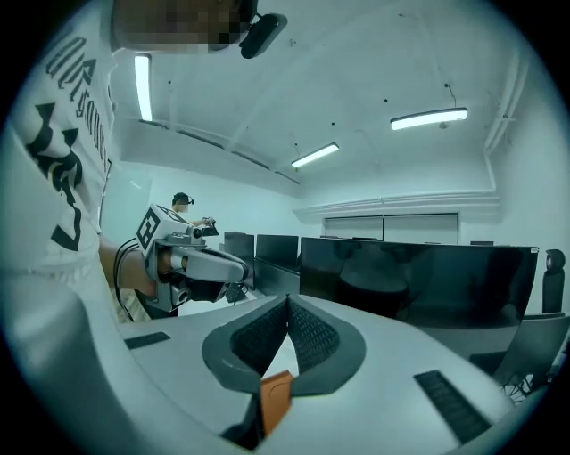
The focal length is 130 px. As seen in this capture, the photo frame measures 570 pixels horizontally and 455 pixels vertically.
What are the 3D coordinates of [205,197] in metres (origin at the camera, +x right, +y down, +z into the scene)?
(-1.899, -0.727, 2.939)

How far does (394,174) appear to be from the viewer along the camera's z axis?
255.5 centimetres

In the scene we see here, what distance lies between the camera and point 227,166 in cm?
334.0

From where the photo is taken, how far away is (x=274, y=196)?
420.2cm

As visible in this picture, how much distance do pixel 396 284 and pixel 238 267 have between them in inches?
12.63

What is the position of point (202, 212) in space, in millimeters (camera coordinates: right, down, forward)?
(-1930, -355, 2863)

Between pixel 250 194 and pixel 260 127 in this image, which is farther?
pixel 250 194

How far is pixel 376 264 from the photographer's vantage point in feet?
0.884

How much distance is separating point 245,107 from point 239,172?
174.8 cm

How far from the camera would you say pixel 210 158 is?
3.042 m

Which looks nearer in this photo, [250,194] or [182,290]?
[182,290]

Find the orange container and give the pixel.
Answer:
(277,398)

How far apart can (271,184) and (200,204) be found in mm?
2208

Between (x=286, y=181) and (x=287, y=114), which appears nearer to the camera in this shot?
(x=287, y=114)

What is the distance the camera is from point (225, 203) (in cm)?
323.3

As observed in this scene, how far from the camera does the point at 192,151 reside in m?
2.746

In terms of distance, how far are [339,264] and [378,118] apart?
2989 mm

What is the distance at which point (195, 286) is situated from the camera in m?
0.193
